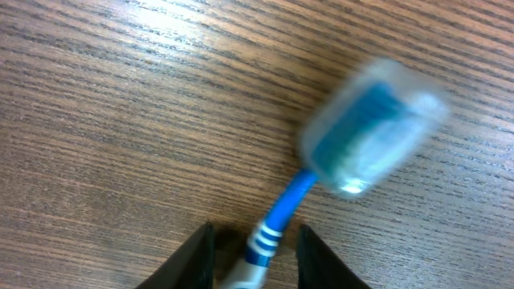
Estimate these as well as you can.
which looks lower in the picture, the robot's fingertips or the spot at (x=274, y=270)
the spot at (x=274, y=270)
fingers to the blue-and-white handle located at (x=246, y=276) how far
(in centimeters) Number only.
1.6
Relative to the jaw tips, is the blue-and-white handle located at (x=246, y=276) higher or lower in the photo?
lower
